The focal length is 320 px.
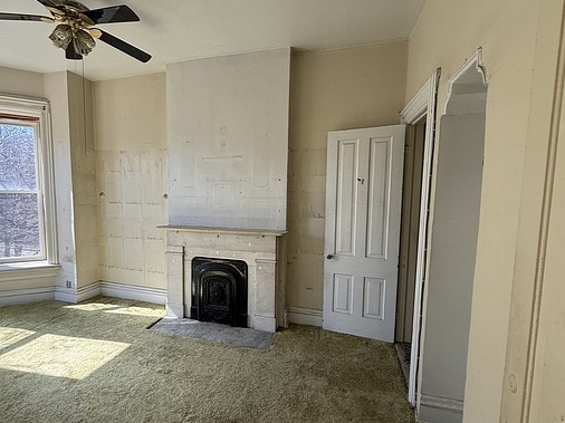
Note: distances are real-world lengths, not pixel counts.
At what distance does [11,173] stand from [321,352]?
4266 mm

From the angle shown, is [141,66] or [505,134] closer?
[505,134]

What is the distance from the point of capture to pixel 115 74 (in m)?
3.89

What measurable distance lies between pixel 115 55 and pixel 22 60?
3.93 feet

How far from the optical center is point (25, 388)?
85.8 inches

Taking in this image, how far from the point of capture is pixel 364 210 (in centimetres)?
317

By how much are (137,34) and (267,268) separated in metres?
2.61

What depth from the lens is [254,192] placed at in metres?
3.48

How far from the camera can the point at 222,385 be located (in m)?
2.37

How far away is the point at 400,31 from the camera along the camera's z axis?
9.84ft

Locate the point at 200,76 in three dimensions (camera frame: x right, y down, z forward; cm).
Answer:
(-94, -153, 354)

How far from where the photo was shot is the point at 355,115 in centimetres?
332

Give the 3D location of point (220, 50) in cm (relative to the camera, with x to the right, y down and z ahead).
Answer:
(-67, -170, 334)

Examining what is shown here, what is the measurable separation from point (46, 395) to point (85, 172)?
2.82 meters

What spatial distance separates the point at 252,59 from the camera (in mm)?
3374

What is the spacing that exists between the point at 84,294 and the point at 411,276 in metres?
4.02

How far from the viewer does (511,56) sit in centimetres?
117

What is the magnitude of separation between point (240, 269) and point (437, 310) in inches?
78.7

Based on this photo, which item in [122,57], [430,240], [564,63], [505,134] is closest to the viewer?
[564,63]

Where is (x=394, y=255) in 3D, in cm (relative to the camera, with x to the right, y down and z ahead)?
(106, 42, 310)

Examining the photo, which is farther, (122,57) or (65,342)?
(122,57)

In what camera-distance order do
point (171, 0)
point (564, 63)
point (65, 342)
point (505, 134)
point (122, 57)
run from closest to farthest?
point (564, 63) < point (505, 134) < point (171, 0) < point (65, 342) < point (122, 57)

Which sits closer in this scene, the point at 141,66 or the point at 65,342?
the point at 65,342
